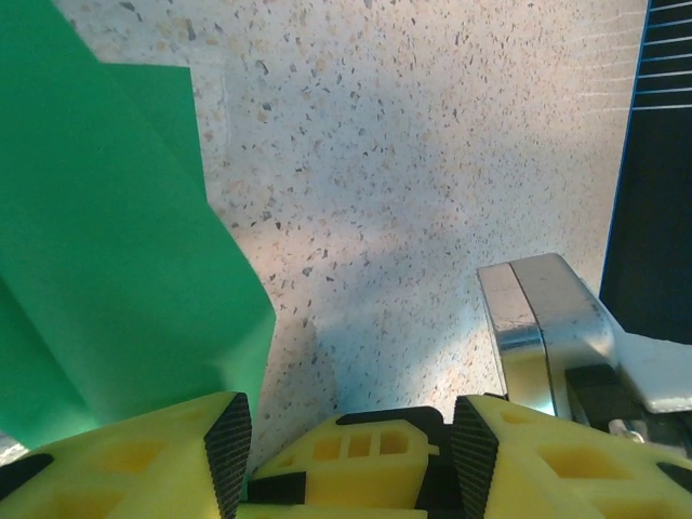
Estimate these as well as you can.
The point at column 228, row 110 has a depth from the camera of 11.4 cm.
Along the camera's viewing axis, the point at column 681, row 279 is 50.5 cm out.
The point at column 218, row 60 appears at a camera distance of 10.9 cm.
distance from the point at column 356, row 265 to the point at column 228, row 110 is roughly 7.6 cm
The distance separating the point at column 579, row 338 and the point at column 218, row 60 is roughly 11.0 cm.
The point at column 584, row 237 has a depth from the camera of 42.3 cm.
The z-distance from the camera to the point at column 0, row 380 is 8.3 cm.
